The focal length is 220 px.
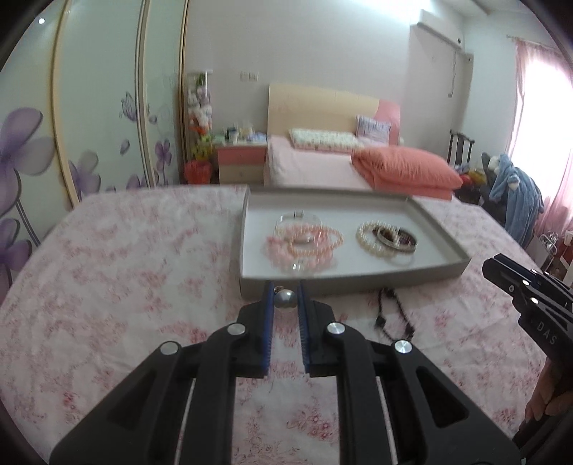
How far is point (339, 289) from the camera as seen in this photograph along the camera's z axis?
222 mm

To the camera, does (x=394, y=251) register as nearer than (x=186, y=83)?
Yes

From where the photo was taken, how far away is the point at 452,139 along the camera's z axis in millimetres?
1833

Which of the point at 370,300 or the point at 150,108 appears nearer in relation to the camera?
the point at 370,300

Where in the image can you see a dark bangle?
(398, 238)

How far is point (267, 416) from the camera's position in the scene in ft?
0.411

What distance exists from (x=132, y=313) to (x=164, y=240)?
12.8cm

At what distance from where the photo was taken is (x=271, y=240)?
284 millimetres

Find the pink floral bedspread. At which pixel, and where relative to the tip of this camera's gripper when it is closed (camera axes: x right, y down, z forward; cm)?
(125,272), offset (-20.5, 1.5, 9.5)

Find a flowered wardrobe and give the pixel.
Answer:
(90, 118)

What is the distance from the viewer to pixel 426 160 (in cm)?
116.8

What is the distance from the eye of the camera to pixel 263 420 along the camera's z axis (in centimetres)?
12.2

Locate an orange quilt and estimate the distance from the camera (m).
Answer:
[405, 168], 1.125 m

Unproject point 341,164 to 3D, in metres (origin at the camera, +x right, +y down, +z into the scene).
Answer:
(0.413, -0.516, 1.555)

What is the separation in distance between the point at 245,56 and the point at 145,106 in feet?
3.738

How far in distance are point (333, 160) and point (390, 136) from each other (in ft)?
3.540

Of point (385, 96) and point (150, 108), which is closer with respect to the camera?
point (150, 108)

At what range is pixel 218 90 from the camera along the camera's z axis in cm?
176.4

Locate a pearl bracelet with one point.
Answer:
[371, 238]

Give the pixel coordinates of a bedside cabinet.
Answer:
(238, 163)

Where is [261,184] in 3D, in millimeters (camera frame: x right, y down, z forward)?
(-227, -464, 2029)

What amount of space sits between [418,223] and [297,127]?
195.9 centimetres

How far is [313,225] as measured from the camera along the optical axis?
337 millimetres
